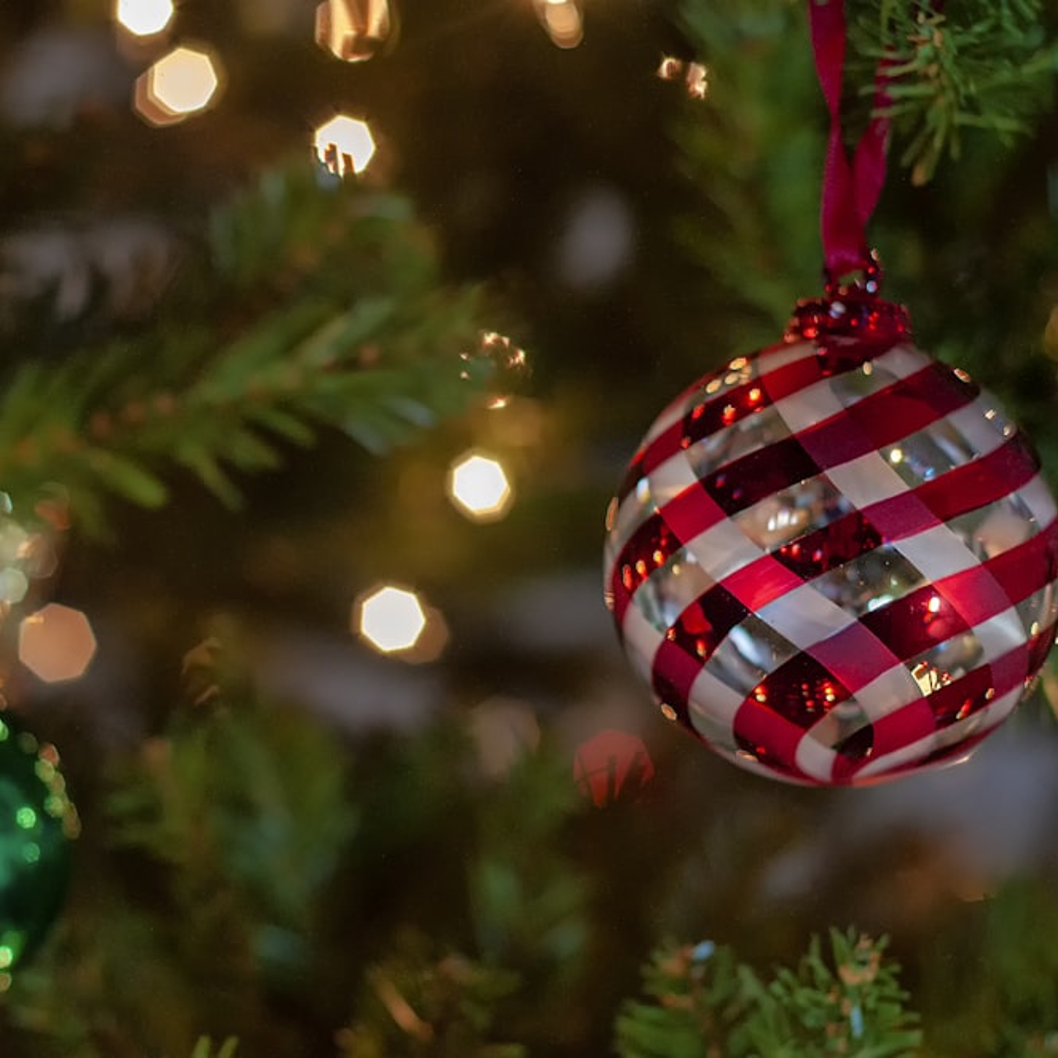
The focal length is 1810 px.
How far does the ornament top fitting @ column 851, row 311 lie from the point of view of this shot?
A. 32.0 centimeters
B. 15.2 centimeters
A
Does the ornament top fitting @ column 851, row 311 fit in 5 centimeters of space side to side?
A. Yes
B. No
A
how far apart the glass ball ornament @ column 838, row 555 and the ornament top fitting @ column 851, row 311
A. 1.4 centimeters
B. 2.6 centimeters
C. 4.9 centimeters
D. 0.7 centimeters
C
